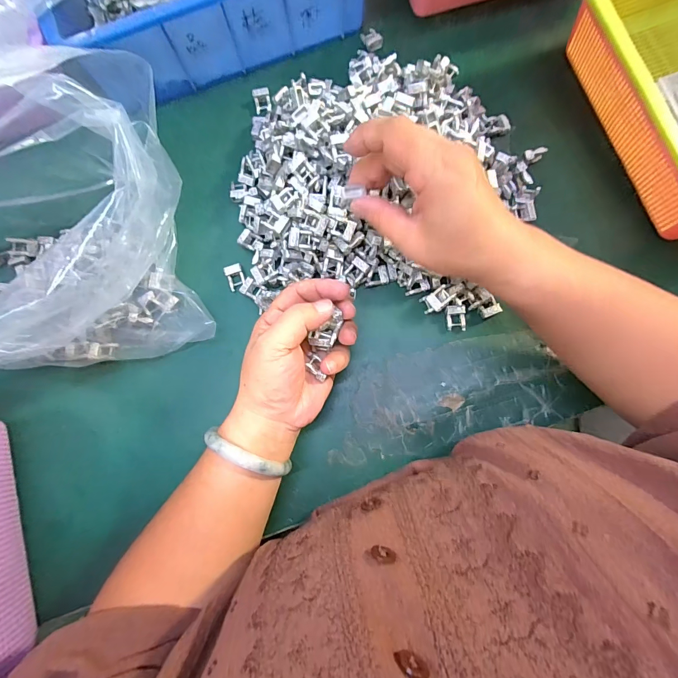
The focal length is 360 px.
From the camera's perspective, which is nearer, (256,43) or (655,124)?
(655,124)

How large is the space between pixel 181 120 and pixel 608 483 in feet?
1.553

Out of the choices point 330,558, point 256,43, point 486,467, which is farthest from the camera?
point 256,43

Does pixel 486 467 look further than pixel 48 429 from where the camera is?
No

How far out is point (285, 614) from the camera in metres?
0.168

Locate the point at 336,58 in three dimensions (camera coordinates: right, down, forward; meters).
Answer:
(-0.003, -0.292, 0.374)

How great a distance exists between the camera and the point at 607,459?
0.658 feet

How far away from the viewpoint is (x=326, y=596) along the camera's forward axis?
0.168 m

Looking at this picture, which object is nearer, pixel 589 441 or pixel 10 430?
pixel 589 441

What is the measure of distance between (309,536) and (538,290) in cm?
20.3

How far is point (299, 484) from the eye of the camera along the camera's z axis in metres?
0.306

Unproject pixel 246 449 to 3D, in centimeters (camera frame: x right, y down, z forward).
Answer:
(-6.3, 7.5, 24.4)

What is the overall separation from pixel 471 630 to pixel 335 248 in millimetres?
265

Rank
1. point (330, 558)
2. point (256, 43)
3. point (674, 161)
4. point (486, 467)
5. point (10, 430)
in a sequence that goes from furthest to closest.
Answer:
point (256, 43), point (10, 430), point (674, 161), point (486, 467), point (330, 558)

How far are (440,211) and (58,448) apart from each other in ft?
1.218

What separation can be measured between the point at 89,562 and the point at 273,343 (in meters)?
0.259

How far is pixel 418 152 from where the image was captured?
0.193 meters

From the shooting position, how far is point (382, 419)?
0.313 meters

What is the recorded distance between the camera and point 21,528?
0.305 m

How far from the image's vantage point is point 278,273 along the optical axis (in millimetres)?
321

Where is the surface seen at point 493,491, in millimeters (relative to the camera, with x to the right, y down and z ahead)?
(84, 83, 195)

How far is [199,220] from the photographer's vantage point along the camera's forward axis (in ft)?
1.187

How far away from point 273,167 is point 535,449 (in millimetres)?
303
